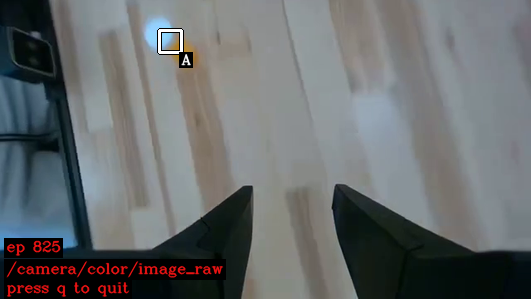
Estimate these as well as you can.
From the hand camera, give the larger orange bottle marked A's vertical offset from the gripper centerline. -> 6.3 cm up.
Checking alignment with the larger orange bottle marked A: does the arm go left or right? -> Left.
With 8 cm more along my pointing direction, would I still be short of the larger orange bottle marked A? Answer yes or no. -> Yes.
